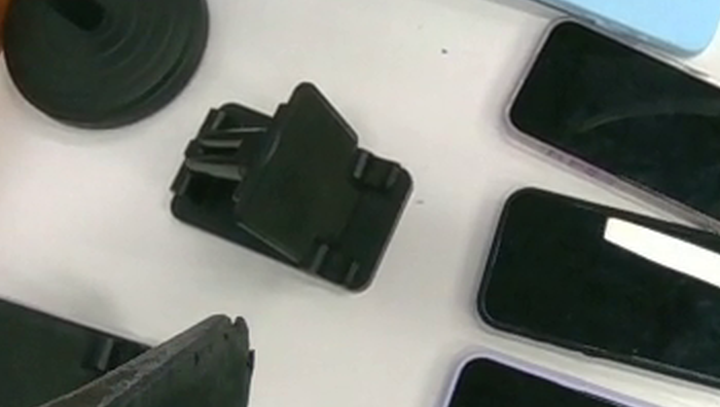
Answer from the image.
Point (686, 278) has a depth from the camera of 42.7 centimeters.
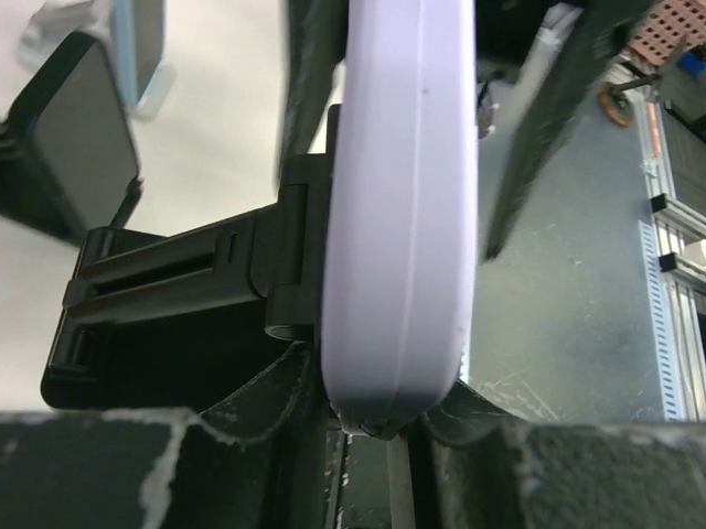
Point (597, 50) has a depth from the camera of 14.7 centimeters.
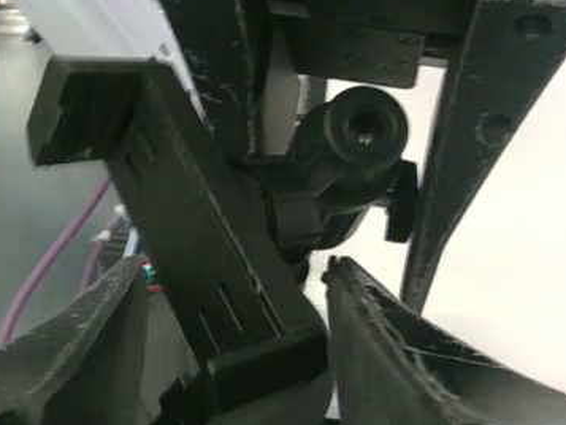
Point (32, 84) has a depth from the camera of 67.7 centimeters.
